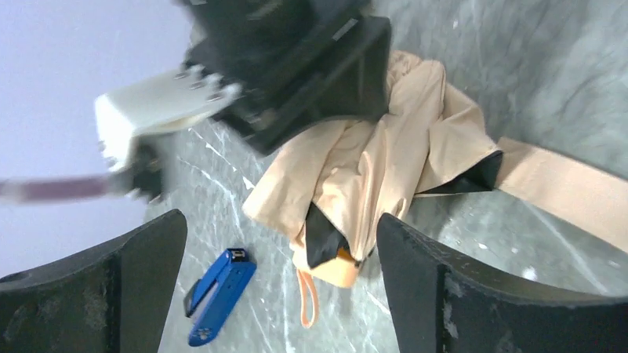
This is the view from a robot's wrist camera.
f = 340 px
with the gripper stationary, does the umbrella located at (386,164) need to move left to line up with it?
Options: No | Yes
Yes
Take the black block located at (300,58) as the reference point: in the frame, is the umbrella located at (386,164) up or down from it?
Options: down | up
down
